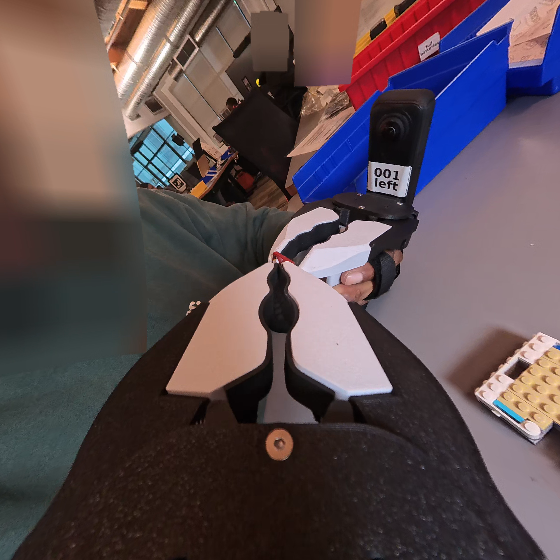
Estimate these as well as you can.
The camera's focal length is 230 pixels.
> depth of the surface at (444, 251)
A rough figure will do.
Around 28 centimeters
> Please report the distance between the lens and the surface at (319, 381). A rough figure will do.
Around 7 centimeters
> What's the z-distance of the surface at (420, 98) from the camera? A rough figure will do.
Around 17 centimeters
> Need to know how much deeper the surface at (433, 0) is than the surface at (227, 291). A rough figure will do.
Around 52 centimeters
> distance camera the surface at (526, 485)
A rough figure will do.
Around 14 centimeters
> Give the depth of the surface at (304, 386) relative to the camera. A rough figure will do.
Around 7 centimeters
